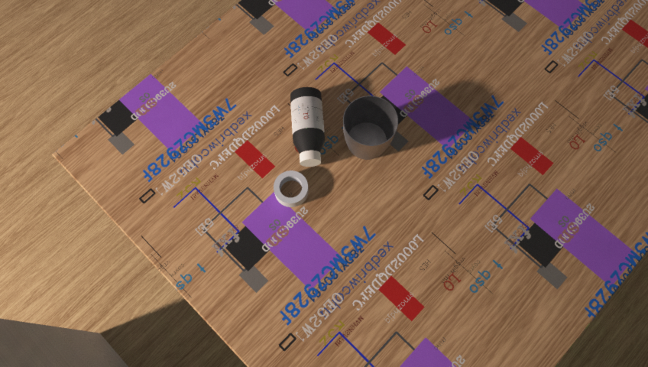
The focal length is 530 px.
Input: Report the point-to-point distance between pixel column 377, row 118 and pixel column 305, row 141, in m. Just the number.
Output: 0.116
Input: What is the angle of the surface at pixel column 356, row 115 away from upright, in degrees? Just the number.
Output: 8
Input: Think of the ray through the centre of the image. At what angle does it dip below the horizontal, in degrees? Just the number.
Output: 71
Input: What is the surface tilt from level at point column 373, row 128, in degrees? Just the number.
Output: 1
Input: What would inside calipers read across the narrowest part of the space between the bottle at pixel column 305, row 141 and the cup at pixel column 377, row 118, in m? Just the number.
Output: 0.028
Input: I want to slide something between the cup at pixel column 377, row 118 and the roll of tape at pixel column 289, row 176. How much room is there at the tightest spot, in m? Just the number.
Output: 0.076
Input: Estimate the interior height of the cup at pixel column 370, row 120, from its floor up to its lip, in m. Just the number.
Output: 0.067
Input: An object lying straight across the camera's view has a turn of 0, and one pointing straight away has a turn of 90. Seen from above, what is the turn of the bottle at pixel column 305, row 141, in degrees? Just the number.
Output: 86
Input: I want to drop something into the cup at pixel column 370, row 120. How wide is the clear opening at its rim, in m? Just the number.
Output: 0.073
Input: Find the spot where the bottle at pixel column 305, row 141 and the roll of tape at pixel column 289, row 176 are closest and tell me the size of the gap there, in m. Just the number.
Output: 0.011
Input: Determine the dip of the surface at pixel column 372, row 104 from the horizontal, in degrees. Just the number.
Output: 86
